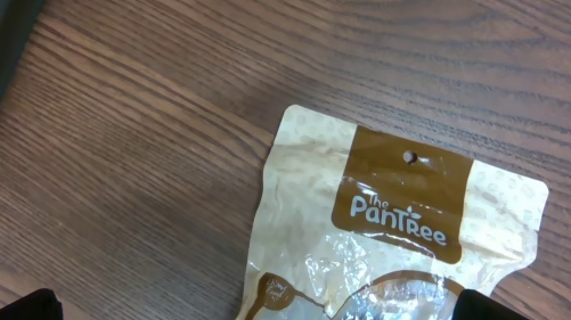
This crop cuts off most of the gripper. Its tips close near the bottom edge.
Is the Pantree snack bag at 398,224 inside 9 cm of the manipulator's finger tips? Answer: no
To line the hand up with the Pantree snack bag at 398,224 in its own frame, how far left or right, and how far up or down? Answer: 7.9 cm right, then 3.5 cm down
